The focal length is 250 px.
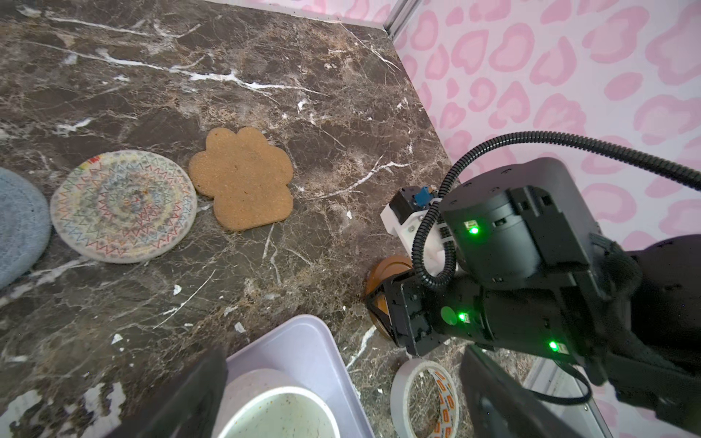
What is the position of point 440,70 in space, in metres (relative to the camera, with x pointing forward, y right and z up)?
(0.556, 0.226, 0.314)

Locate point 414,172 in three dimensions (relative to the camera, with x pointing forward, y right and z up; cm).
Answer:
(44.9, 13.3, 7.9)

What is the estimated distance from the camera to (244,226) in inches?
10.78

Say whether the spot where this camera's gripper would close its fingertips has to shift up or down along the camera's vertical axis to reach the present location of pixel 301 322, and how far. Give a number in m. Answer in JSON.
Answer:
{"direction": "down", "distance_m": 0.056}

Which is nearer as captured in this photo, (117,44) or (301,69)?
(117,44)

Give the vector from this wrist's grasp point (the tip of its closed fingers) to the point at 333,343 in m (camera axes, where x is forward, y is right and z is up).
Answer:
(0.178, -0.008, -0.079)

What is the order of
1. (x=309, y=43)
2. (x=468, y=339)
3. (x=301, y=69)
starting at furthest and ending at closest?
(x=309, y=43) → (x=301, y=69) → (x=468, y=339)

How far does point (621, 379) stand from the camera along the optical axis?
116mm

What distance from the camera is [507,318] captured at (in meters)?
0.17

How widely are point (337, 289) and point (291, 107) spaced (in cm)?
25.2

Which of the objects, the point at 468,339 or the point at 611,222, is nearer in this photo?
the point at 468,339

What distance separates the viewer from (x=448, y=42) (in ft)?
1.73

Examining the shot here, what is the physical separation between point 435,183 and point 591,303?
1.183 ft

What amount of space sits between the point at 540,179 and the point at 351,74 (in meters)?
0.40

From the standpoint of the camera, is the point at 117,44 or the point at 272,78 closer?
the point at 117,44

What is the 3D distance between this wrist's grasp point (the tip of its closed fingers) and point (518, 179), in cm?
13.3

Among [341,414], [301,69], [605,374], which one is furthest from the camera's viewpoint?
[301,69]

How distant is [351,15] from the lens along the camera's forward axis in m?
0.52

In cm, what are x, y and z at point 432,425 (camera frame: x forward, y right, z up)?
(31.5, 11.8, -24.8)

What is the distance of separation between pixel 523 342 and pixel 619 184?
422 mm

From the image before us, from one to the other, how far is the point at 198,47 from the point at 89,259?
0.27m

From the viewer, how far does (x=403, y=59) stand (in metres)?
0.61

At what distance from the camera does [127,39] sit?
0.28 metres

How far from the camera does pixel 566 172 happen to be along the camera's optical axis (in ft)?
0.46

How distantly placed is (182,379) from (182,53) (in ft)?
1.21

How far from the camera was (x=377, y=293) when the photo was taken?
0.949 ft

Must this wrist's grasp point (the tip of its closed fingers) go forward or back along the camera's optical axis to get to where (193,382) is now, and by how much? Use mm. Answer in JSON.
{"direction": "back", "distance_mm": 19}
